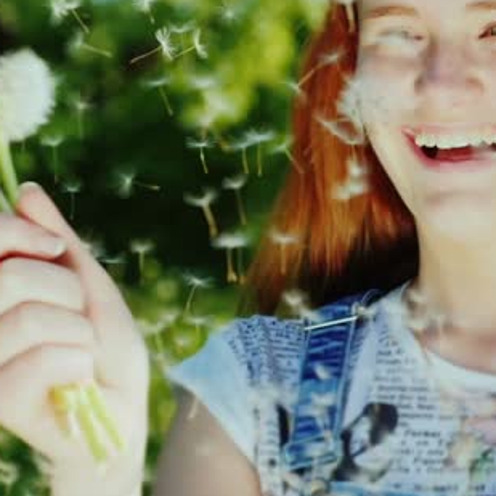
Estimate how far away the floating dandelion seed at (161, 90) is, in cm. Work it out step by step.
Edge pixels: (145, 80), (173, 114)
Physical size ≈ 8.1 cm
Size in the image = √((173 - 145)² + (114 - 80)²) = 44 px
Focal length ≈ 1610 px
Distance = focal length × physical size / size in the image = 1610 × 8.1 / 44 = 296.4 cm
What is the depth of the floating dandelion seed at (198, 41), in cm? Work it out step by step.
Edge pixels: (195, 28), (204, 58)
Physical size ≈ 5.6 cm
Size in the image = √((204 - 195)² + (58 - 28)²) = 31 px
Distance = focal length × physical size / size in the image = 1610 × 5.6 / 31 = 290.8 cm
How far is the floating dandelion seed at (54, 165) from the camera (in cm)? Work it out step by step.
Edge pixels: (54, 133), (54, 183)
Physical size ≈ 8.9 cm
Size in the image = 183 - 133 = 50 px
Distance = focal length × physical size / size in the image = 1610 × 8.9 / 50 = 286.6 cm
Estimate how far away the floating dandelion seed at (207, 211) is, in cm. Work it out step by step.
Edge pixels: (187, 193), (216, 237)
Physical size ≈ 9.4 cm
Size in the image = √((216 - 187)² + (237 - 193)²) = 53 px
Distance = focal length × physical size / size in the image = 1610 × 9.4 / 53 = 285.5 cm
